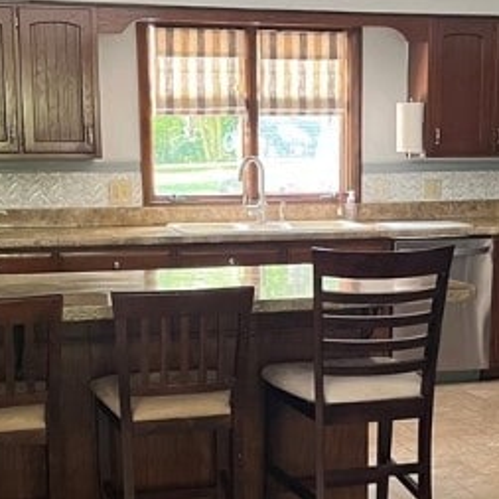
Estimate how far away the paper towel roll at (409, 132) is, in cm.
674.6
